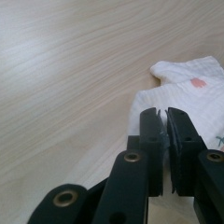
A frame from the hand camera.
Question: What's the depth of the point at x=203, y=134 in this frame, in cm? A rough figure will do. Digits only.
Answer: 12

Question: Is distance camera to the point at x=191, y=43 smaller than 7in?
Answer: nope

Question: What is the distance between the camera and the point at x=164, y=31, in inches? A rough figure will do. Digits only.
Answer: 12

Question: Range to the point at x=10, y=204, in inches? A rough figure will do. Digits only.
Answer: 6

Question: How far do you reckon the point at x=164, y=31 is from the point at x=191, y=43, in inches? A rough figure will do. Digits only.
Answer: 2

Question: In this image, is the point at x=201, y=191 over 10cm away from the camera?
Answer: nope

